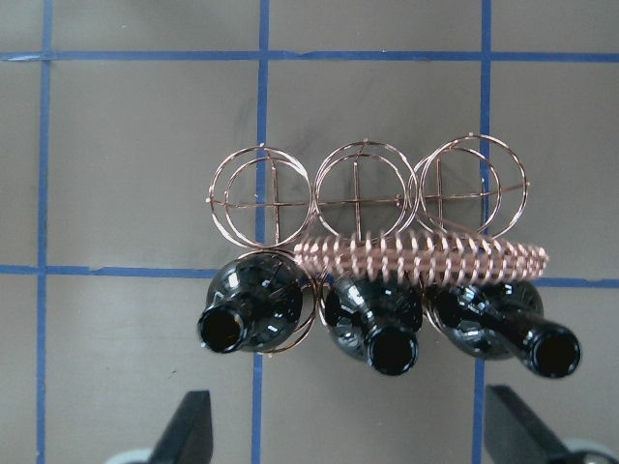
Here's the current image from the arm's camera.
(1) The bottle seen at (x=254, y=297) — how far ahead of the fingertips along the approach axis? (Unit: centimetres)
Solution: 11.1 cm from the fingertips.
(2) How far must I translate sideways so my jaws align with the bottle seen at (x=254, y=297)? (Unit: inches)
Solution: Around 1.8 in left.
